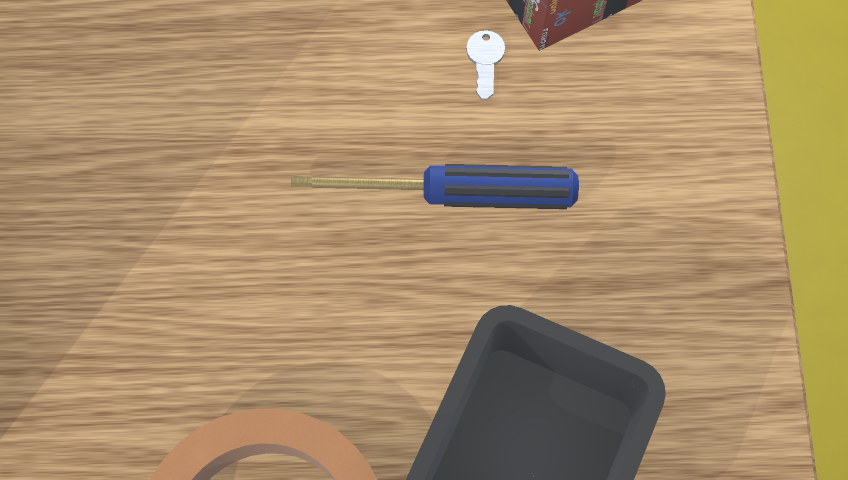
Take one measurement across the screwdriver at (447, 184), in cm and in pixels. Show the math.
Physical size ≈ 13.5 cm
Edge pixels: (291, 181), (578, 188)
Size in the image = sqrt((578 - 291)^2 + (188 - 181)^2) = 287 px
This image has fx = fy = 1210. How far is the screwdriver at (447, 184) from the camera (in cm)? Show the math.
Depth = focal length * physical size / size in the image = 1210 * 13.5 / 287 = 56.9 cm
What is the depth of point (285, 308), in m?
0.563
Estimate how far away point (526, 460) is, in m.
0.535
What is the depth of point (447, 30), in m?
0.613
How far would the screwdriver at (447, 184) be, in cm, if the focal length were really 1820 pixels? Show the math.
Depth = focal length * physical size / size in the image = 1820 * 13.5 / 287 = 85.6 cm
